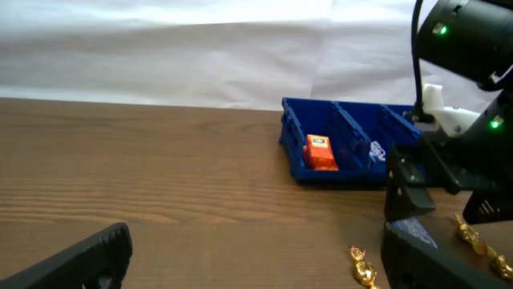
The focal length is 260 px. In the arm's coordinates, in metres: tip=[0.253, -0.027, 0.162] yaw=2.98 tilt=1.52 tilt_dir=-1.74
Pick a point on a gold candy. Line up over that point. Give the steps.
Gold candy: pixel (364, 272)
Going straight down, the gripper lands: below the picture
Offset right in the picture ≈ 0.126 m
Offset up in the picture ≈ 0.107 m
Picture right, in the arm's axes = (cos(yaw), sin(yaw)) = (cos(2.98), sin(2.98)) = (-0.987, 0.161)
Picture up, in the arm's axes = (-sin(yaw), cos(yaw)) = (-0.161, -0.987)
Move = offset right · picture right + offset up · picture up = 0.126 · (-0.987, 0.161) + 0.107 · (-0.161, -0.987) = (-0.142, -0.085) m
Goal = tip + move = (0.253, -0.027) + (-0.142, -0.085) = (0.111, -0.112) m
Length of the move = √((-0.142)² + (-0.085)²) = 0.165 m
Lined up already (within 0.02 m)? 0.165 ≥ 0.02, so no
